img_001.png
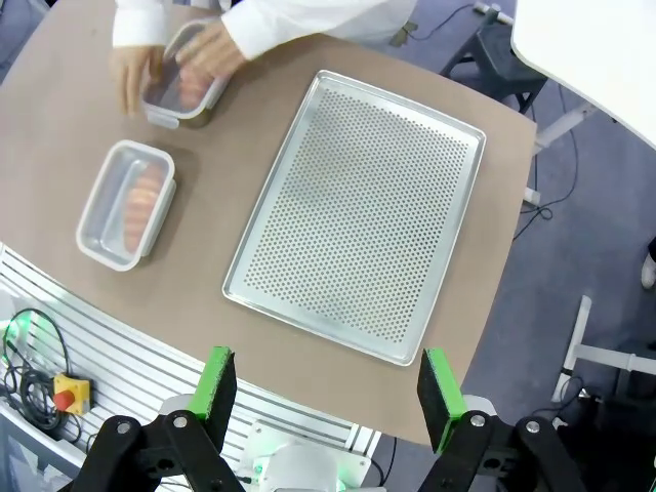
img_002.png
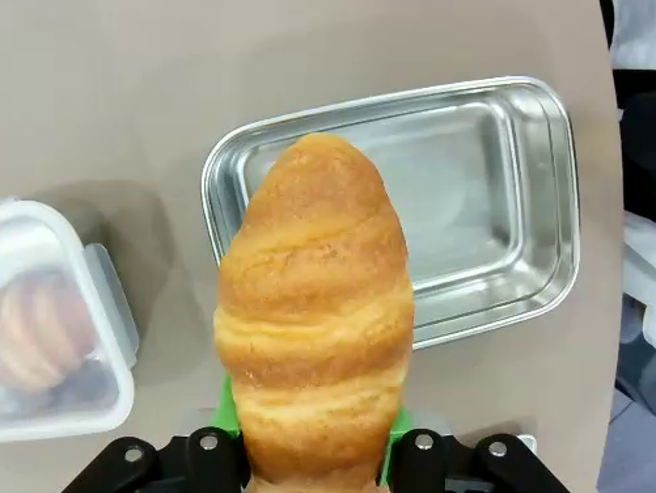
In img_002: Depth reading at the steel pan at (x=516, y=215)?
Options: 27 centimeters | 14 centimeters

27 centimeters

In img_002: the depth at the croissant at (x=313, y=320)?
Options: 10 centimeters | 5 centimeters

10 centimeters

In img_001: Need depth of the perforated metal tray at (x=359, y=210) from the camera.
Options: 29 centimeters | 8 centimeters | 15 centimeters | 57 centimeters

57 centimeters

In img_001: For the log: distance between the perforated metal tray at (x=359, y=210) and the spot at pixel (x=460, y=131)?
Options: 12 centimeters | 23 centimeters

23 centimeters

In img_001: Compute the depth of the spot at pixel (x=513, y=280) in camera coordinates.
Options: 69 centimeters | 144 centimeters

144 centimeters

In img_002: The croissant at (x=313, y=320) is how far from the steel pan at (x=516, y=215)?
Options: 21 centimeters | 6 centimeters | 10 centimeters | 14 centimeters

21 centimeters

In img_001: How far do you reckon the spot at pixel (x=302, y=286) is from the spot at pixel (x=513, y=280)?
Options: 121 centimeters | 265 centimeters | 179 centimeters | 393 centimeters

121 centimeters

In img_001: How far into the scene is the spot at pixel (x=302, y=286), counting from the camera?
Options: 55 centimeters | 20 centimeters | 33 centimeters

55 centimeters

